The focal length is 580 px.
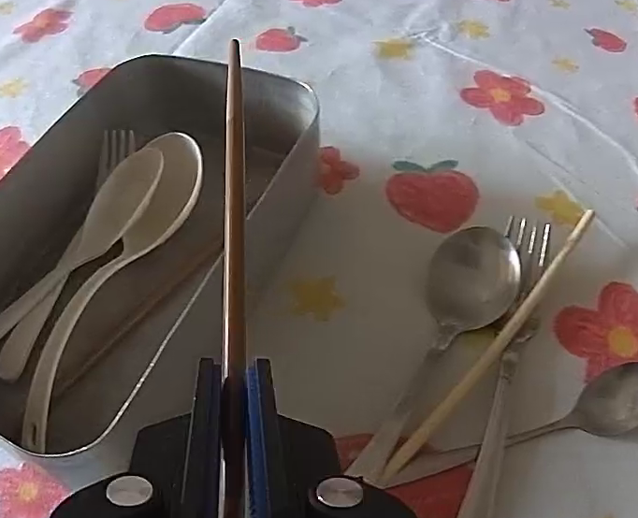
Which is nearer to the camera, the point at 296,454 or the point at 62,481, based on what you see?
the point at 296,454

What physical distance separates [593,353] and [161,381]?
0.616 feet

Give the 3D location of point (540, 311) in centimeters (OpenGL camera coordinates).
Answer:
(10.5, -2.5, -25.7)

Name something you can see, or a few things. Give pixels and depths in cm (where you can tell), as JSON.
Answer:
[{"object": "brown chopstick", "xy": [234, 206], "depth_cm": 15.5}, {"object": "tin", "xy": [302, 131]}]

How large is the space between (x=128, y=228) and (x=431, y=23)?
0.286 meters

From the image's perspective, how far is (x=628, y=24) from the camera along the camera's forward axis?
426 millimetres

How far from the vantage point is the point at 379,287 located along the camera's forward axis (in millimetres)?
266

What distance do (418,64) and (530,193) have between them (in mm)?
130

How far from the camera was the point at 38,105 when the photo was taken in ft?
1.192

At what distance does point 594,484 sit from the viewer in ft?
0.672

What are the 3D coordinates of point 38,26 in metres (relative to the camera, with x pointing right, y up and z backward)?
(-0.244, 0.209, -0.439)

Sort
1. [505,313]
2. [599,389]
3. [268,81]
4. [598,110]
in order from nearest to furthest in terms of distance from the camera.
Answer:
[599,389], [505,313], [268,81], [598,110]

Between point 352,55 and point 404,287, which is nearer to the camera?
point 404,287

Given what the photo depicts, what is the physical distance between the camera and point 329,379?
23.8cm

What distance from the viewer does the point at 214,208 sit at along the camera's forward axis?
295 mm

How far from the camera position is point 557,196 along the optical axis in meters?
0.300

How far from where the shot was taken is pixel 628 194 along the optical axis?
0.302m

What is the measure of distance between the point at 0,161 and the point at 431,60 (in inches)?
11.80
